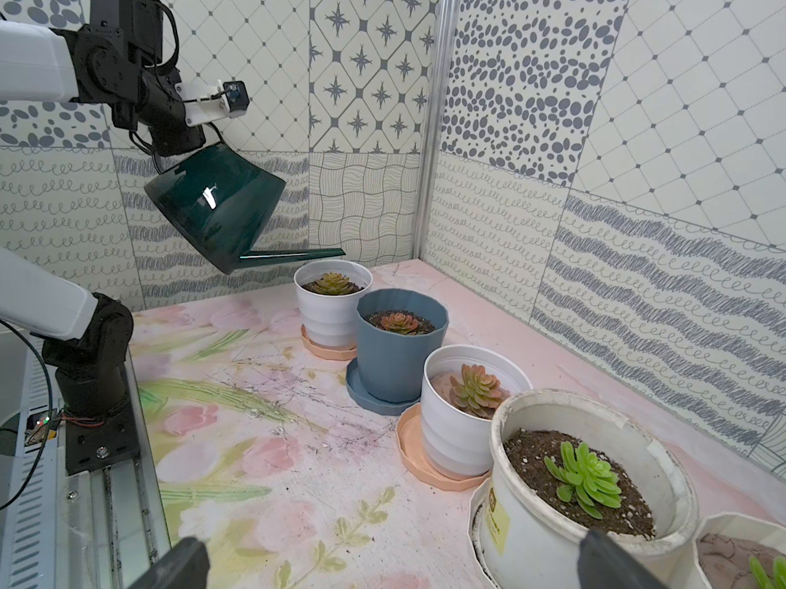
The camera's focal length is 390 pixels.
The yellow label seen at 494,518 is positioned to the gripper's right.
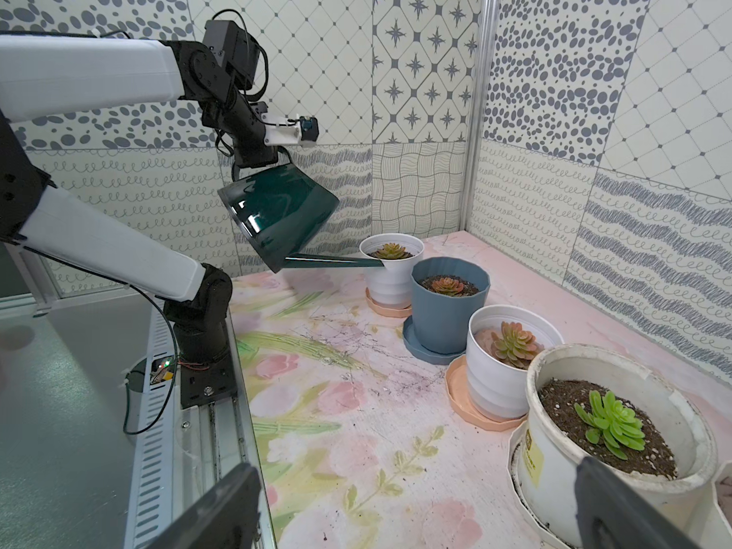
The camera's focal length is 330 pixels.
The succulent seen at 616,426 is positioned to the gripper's right.
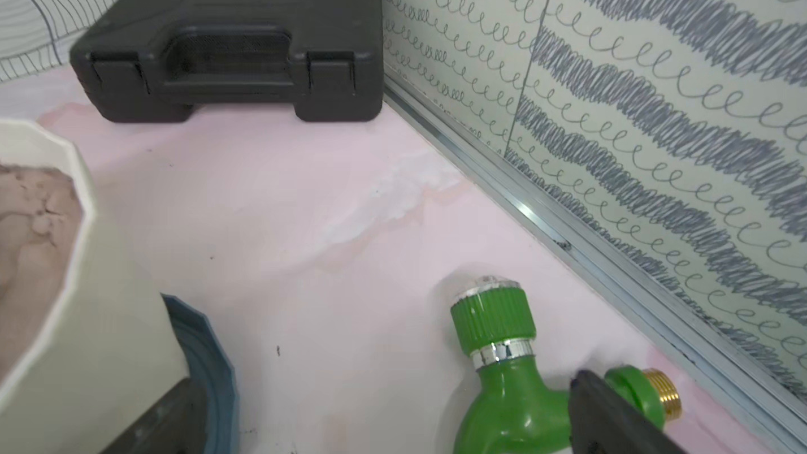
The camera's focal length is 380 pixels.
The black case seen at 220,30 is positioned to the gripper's left.
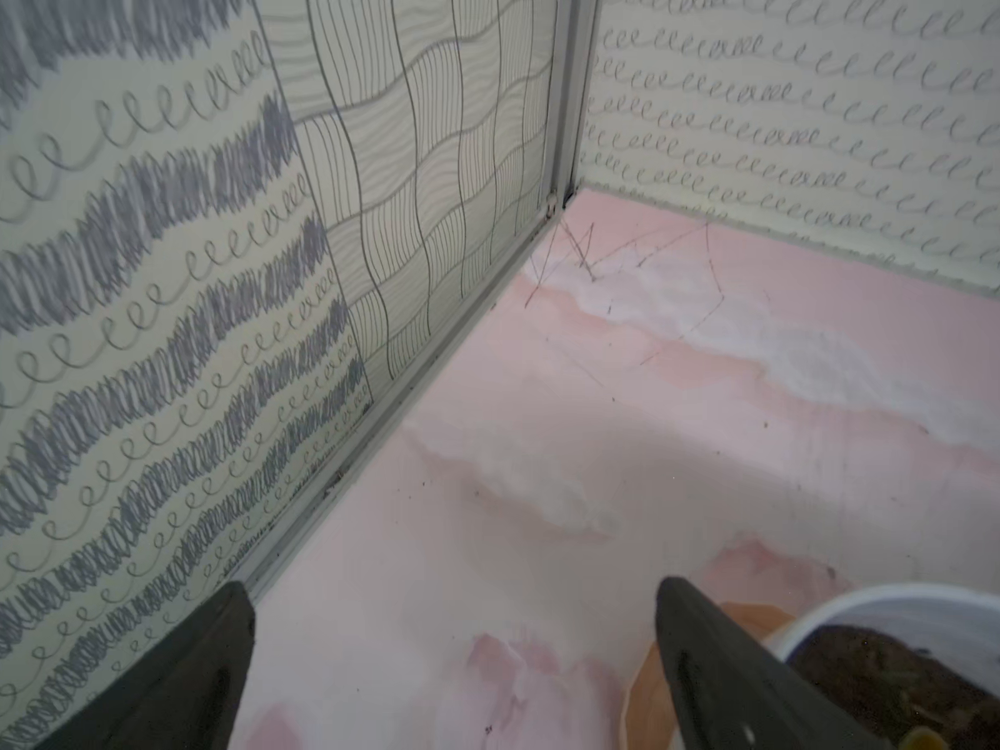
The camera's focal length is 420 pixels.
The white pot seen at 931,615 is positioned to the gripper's right.
